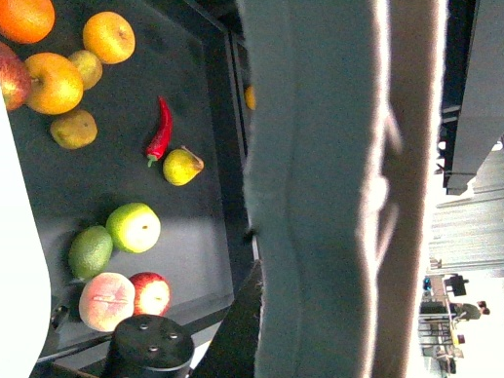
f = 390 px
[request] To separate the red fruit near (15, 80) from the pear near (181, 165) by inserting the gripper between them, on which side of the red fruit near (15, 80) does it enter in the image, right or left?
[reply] right
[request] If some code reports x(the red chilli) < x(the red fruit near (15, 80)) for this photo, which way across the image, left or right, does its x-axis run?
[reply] left
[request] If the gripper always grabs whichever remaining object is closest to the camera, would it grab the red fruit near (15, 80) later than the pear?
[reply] no
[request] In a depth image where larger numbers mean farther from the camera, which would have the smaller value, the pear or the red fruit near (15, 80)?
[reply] the red fruit
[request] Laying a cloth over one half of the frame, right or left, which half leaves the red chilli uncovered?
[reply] right
